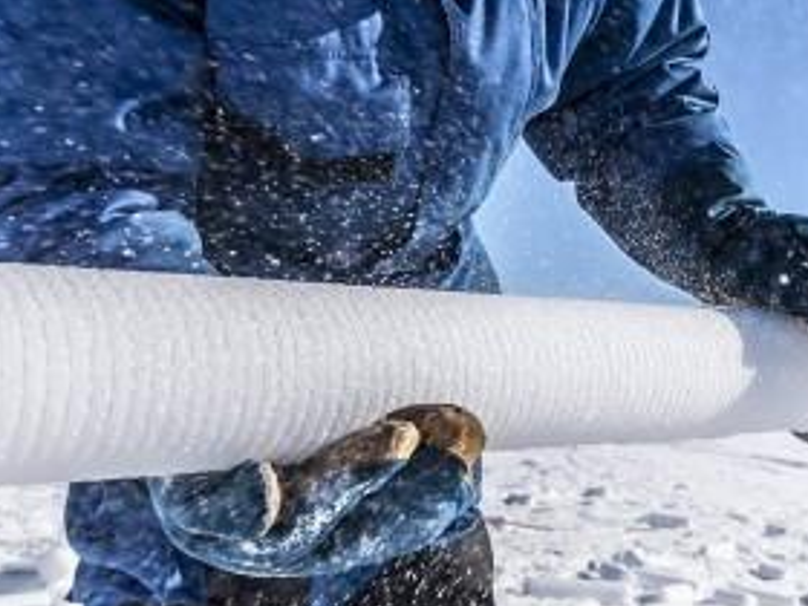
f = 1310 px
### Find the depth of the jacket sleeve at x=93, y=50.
100.1 cm.

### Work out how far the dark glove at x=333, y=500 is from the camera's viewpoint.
The camera is 77.2 cm from the dark glove at x=333, y=500.

